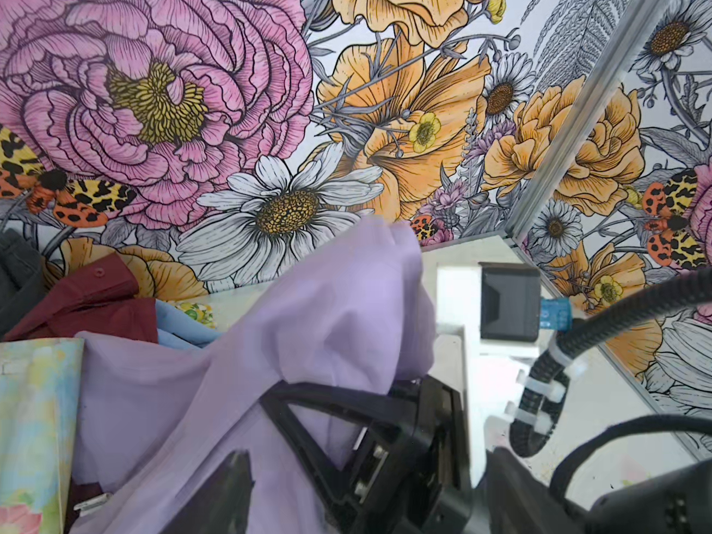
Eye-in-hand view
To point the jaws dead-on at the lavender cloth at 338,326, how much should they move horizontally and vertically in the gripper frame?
Left by 1.5 cm, down by 2.0 cm.

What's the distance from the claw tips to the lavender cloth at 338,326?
9.3 cm.

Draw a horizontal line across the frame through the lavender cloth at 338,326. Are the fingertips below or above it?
Below.

